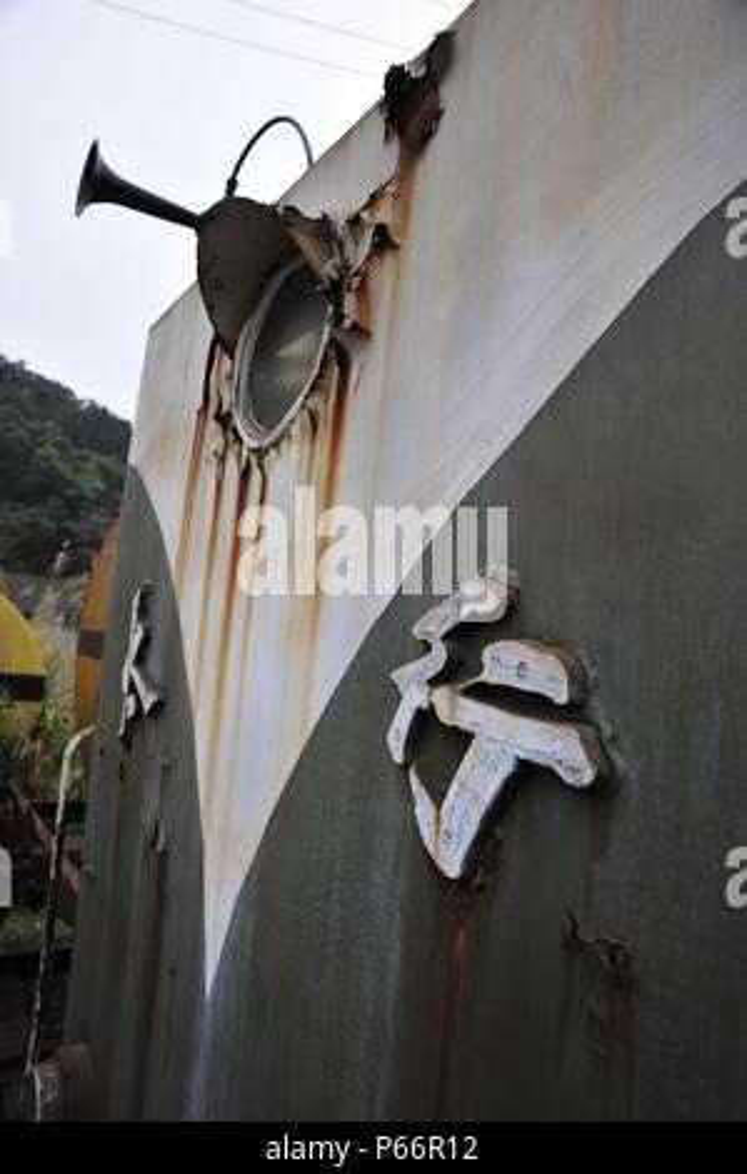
Can you tell how far the horn bell is from the camera, in m? A rough figure will do. Answer: Somewhere near 2.7 m.
